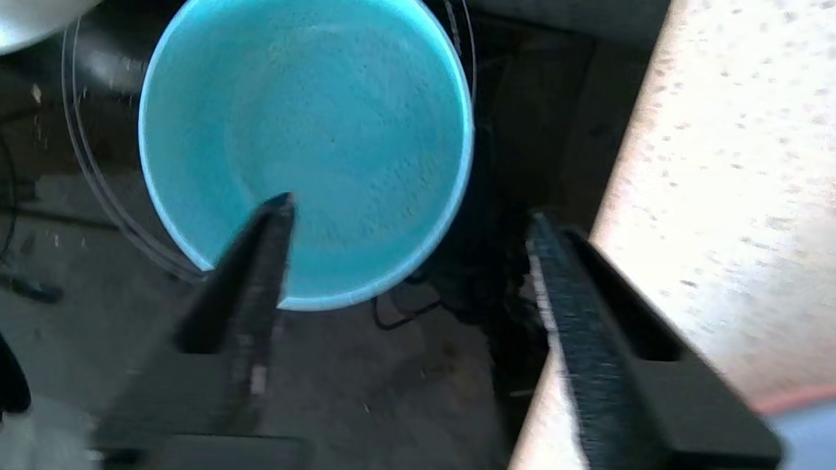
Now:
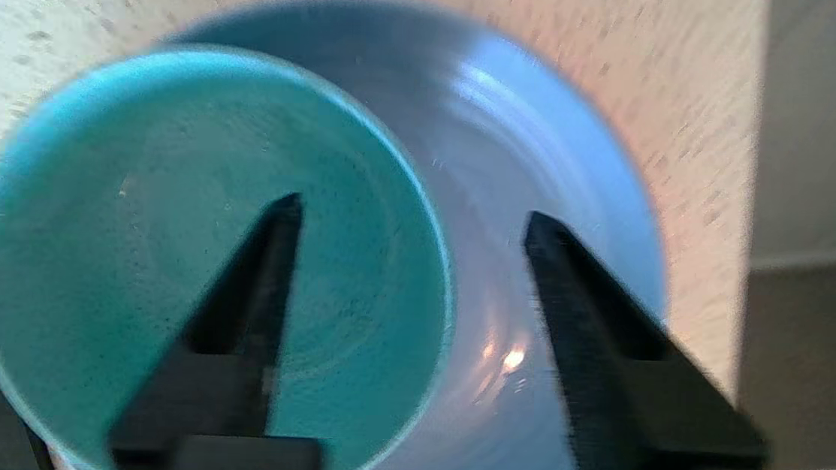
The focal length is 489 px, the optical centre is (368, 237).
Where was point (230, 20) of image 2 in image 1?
out of view
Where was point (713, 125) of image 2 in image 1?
out of view
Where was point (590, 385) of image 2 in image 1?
on the gripper
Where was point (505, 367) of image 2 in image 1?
out of view
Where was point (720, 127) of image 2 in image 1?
out of view
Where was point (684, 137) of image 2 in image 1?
out of view
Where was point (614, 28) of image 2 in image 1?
out of view
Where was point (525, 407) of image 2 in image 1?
out of view
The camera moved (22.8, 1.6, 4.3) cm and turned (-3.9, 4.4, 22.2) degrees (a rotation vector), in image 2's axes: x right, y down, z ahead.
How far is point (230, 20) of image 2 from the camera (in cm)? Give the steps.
Match in image 1: out of view, so can't triangulate
Depth ≈ 14.7 cm
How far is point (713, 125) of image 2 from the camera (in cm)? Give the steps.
Match in image 1: out of view, so can't triangulate
Depth ≈ 17.0 cm
